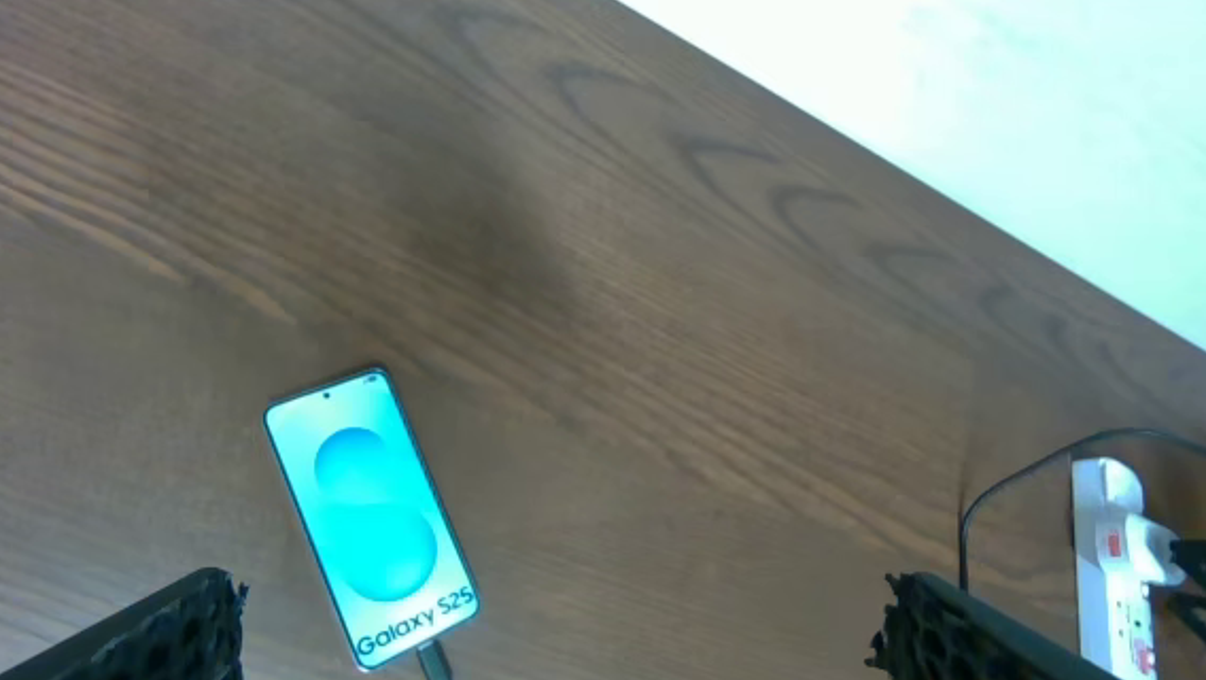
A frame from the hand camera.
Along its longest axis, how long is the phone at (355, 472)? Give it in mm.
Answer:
I'd put the phone at (355, 472) at 144 millimeters.
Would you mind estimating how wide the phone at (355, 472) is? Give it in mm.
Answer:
Close to 68 millimeters.
